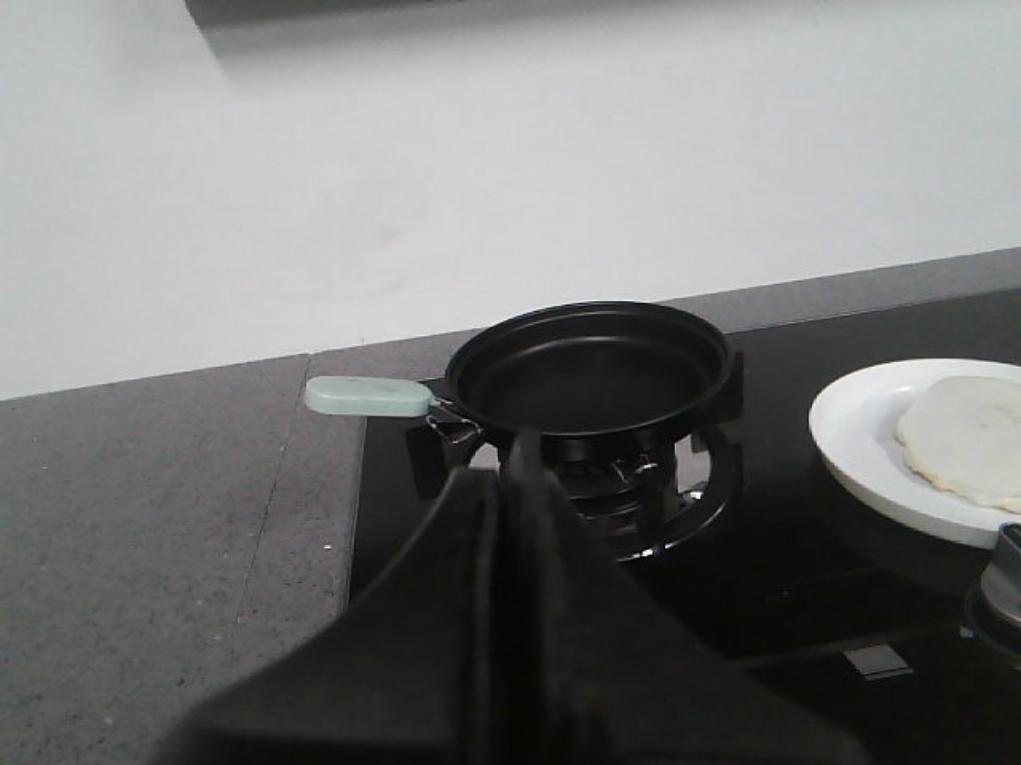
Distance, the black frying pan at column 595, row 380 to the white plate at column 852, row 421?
approximately 16.5 cm
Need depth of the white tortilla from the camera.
approximately 46.3 cm
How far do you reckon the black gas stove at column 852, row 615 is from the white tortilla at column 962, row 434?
approximately 15.6 cm
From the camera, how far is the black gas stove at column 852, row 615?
approximately 37.5 cm
